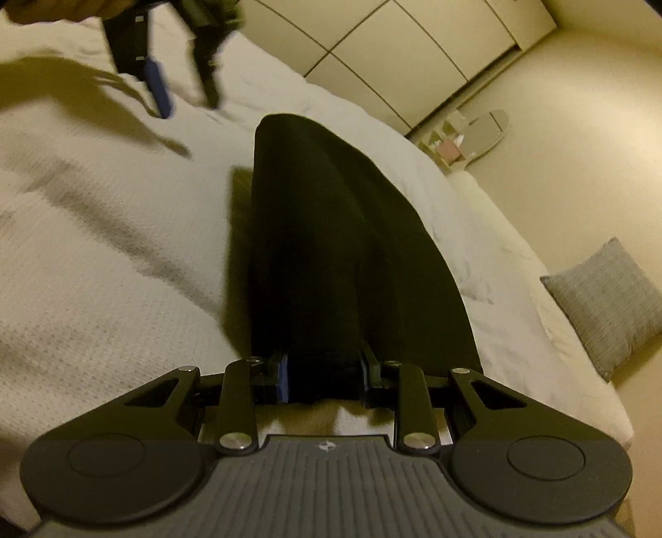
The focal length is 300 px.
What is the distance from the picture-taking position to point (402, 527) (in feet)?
0.112

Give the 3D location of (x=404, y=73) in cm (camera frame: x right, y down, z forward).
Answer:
(57.9, -154.4, 185.1)

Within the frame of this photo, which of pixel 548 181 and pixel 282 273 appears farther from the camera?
pixel 548 181

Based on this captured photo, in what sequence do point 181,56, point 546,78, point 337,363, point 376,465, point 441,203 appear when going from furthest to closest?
point 546,78 > point 441,203 > point 181,56 > point 337,363 > point 376,465

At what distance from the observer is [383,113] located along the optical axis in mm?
2067

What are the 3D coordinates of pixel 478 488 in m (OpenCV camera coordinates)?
(0.026, 0.035, 0.039)

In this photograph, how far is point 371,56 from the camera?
1762mm

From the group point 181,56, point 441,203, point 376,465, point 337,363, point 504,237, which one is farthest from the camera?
point 504,237

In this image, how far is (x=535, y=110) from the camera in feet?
4.754

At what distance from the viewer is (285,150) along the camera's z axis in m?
0.165

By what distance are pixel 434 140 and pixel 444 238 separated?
1.809 metres

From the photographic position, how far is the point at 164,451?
1.89 inches

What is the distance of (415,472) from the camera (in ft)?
0.152

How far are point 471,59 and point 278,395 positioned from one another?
8.812ft

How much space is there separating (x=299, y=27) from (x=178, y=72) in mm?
2017

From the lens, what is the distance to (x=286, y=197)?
0.473 feet

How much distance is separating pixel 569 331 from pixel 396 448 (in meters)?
1.000

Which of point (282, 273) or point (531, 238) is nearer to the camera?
point (282, 273)

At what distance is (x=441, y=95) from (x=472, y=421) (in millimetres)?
2565

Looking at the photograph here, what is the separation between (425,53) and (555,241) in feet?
5.516

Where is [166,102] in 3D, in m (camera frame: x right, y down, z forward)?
(-0.117, -0.132, 0.176)

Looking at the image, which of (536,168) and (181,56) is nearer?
(181,56)

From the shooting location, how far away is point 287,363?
0.111 metres
